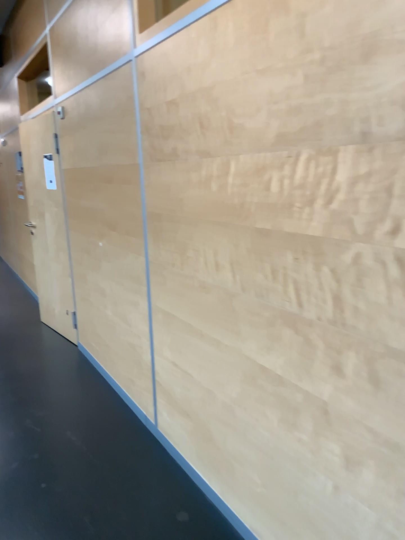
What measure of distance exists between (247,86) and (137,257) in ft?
4.24

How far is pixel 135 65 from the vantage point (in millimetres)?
2174

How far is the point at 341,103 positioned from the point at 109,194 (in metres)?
1.88

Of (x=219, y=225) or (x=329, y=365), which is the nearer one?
(x=329, y=365)

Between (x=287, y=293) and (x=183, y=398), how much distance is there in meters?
1.05

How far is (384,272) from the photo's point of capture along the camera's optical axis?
109 centimetres

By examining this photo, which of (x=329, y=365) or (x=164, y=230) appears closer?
(x=329, y=365)

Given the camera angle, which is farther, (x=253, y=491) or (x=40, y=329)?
(x=40, y=329)

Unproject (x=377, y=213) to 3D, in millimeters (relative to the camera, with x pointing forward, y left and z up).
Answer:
(1086, -429, 124)

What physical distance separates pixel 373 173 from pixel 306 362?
2.04ft

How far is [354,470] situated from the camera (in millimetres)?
1269

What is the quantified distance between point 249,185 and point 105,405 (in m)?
2.04

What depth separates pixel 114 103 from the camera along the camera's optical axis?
8.34 feet

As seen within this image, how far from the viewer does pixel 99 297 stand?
325 centimetres

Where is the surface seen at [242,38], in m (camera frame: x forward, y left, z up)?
(1.42, -0.13, 0.72)

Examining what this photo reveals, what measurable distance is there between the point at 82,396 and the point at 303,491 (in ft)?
6.47

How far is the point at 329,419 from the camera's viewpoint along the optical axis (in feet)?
4.38

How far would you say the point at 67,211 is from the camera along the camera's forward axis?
3.62 metres

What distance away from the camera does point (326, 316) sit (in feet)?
4.21

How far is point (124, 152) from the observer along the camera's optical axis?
2484 millimetres

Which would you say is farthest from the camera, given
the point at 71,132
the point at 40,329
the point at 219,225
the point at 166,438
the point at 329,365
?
the point at 40,329

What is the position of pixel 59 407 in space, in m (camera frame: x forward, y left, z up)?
(2.93, 0.94, -0.94)

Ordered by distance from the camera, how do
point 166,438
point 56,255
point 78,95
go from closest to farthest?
point 166,438
point 78,95
point 56,255
